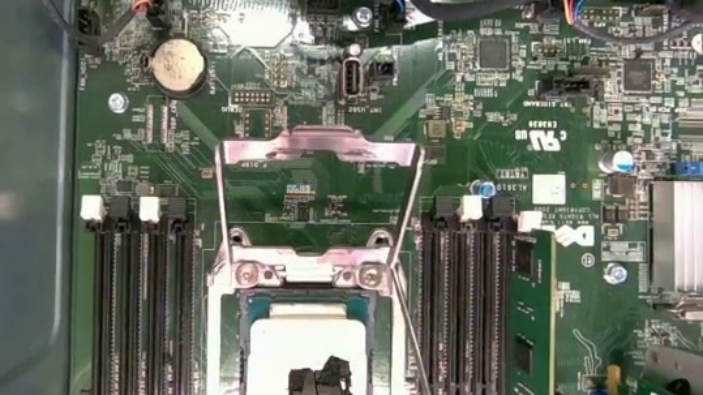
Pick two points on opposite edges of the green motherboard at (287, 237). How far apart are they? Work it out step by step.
True span ≈ 22.5 cm
Edge pixels: (74, 236), (651, 239)
Span in pixels = √((651 − 74)² + (239 − 236)²) = 577 px
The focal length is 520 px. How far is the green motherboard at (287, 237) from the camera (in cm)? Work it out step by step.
Distance from the camera = focal length × true span ÷ span in pixels = 520 × 22.5 ÷ 577 = 20.3 cm
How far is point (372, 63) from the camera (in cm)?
19.4
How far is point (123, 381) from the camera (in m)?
0.195
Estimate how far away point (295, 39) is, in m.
0.202
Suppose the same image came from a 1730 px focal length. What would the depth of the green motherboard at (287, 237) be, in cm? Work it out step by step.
Distance from the camera = focal length × true span ÷ span in pixels = 1730 × 22.5 ÷ 577 = 67.5 cm
